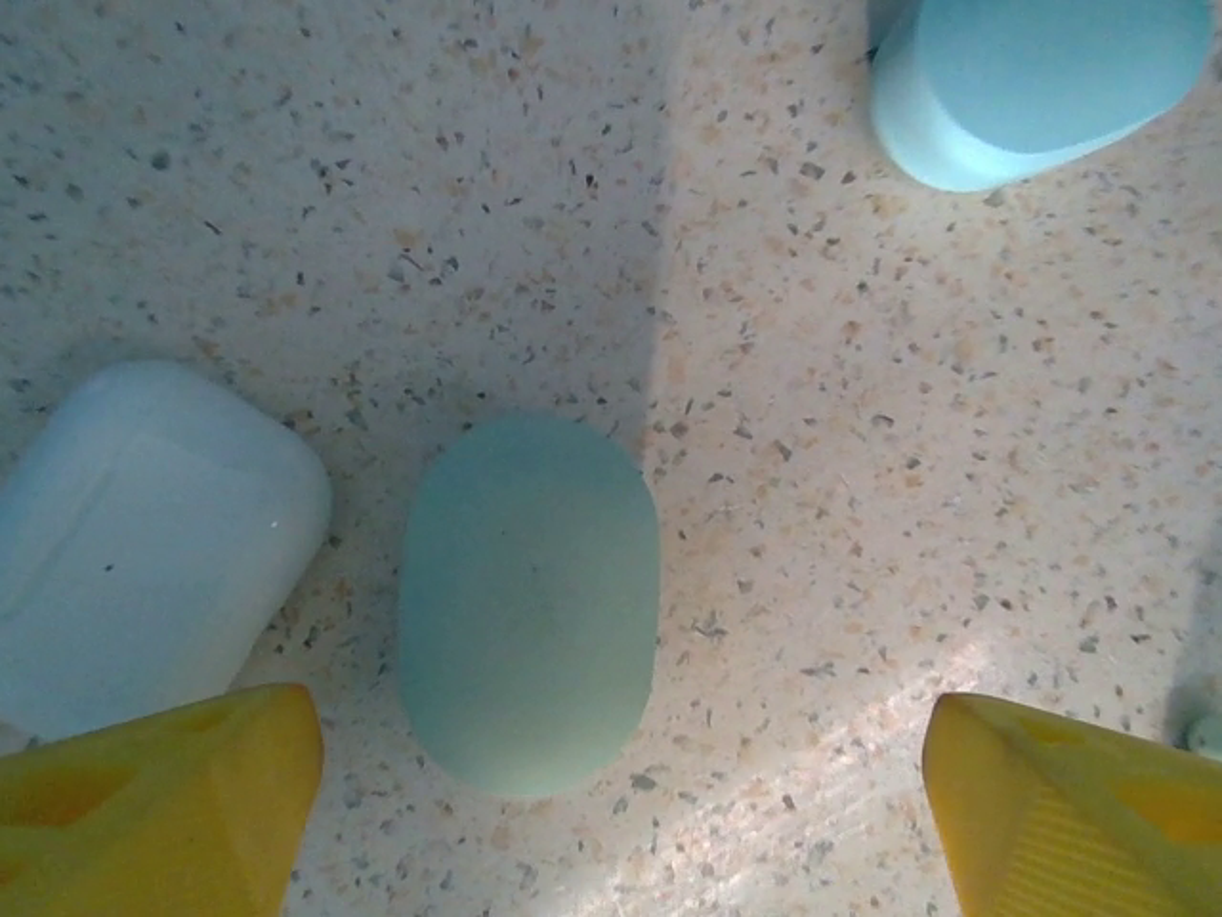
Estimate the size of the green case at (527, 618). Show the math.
True span ~ 5.9 cm
Opposite edges: (519, 794), (537, 411)
Apparent span = sqrt((537 - 519)**2 + (794 - 411)**2) = 383 px
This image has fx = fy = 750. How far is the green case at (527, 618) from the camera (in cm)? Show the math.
Depth = focal length * true span / apparent span = 750 * 5.9 / 383 = 11.6 cm
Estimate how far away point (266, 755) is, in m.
0.084
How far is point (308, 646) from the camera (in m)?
0.133
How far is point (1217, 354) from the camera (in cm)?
16.0
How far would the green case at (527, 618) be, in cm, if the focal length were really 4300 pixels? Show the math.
Depth = focal length * true span / apparent span = 4300 * 5.9 / 383 = 66.2 cm
